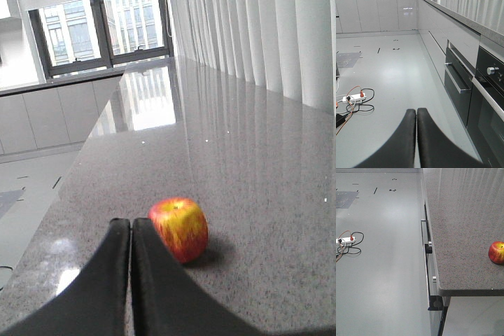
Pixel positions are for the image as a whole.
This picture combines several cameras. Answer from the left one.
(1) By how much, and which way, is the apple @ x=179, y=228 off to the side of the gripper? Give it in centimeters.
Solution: 5.7 cm to the right
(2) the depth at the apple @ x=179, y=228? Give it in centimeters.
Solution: 39.0 cm
